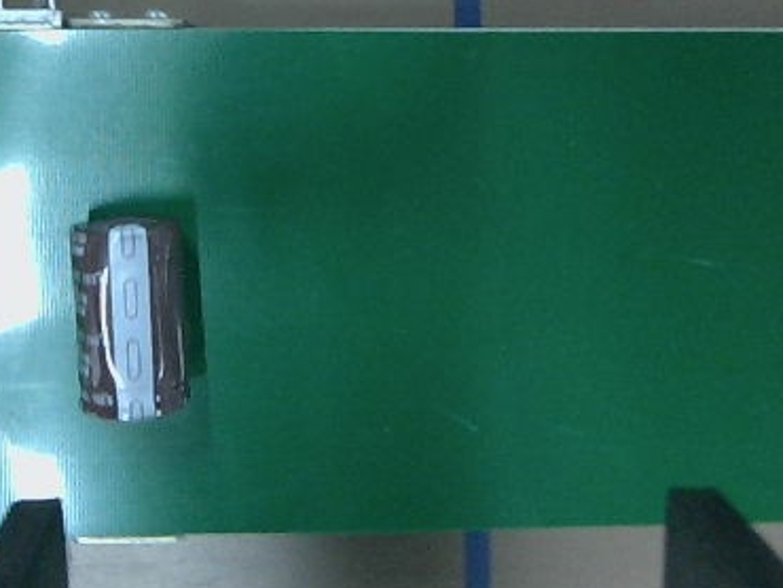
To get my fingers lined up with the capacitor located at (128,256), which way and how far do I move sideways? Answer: It's 5.6 centimetres to the left.
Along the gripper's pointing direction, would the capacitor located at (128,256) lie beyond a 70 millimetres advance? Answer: Yes.
